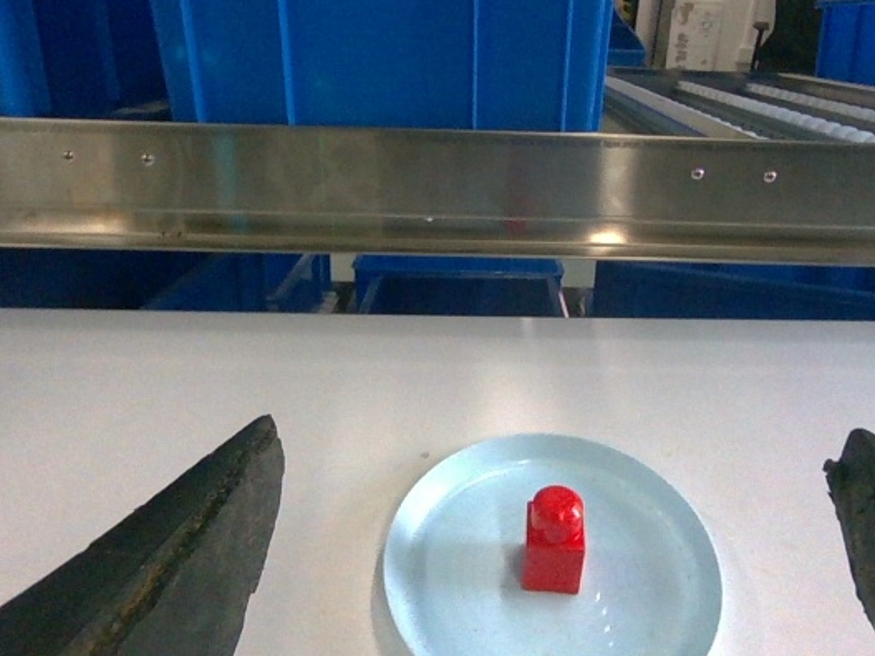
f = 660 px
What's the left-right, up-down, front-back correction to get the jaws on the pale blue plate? Looks like 7.9 centimetres right, 25.0 centimetres down and 18.4 centimetres forward.
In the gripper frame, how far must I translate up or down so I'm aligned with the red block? Move 21.4 centimetres down.
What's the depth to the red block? It's about 34.5 centimetres away.
